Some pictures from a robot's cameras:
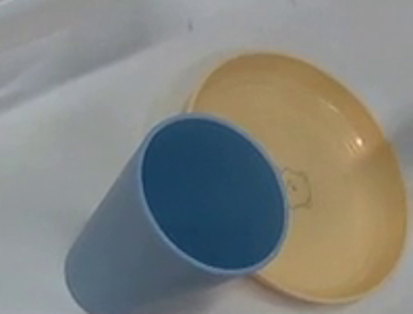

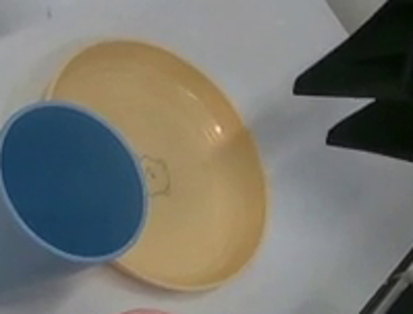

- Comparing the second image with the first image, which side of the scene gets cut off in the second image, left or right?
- Left.
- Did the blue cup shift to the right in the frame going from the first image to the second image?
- No.
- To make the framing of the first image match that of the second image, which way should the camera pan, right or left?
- Right.
